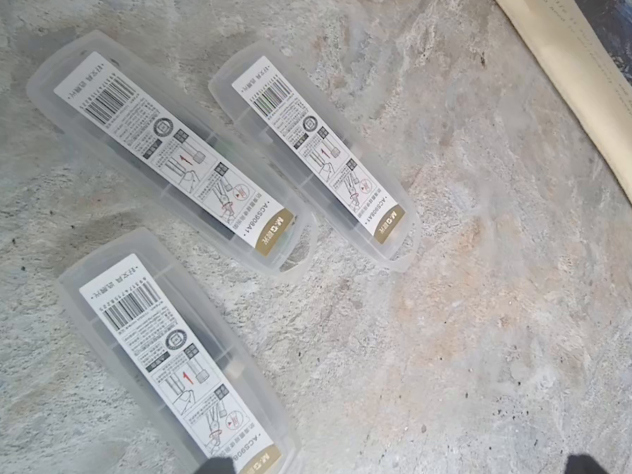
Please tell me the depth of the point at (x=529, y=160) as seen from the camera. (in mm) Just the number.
319
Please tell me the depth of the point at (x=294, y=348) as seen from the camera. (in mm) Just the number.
257
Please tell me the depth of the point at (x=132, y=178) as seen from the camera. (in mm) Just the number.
227
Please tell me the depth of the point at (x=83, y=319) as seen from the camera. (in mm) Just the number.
213
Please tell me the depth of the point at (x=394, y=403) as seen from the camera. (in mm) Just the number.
272
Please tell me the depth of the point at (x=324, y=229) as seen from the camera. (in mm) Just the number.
265
